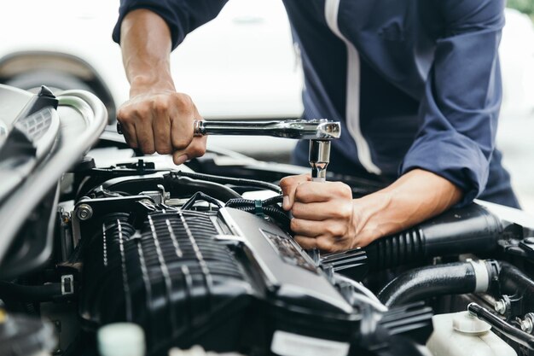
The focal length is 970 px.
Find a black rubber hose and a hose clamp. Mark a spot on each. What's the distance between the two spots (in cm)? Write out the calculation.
Black rubber hose: pixel (438, 238), depth ~ 115.5 cm
Hose clamp: pixel (480, 276), depth ~ 112.3 cm
Difference across the image ~ 6.0 cm
Depth difference = 115.5 - 112.3 = 3.2 cm
Total distance = sqrt(difference across the image**2 + depth difference**2) = sqrt(6.0**2 + 3.2**2) = 6.8 cm
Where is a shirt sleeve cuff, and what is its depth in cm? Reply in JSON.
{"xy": [450, 161], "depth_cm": 118.3}
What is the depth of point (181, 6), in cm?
141.7
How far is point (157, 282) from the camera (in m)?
0.848
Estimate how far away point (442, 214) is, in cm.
118.8
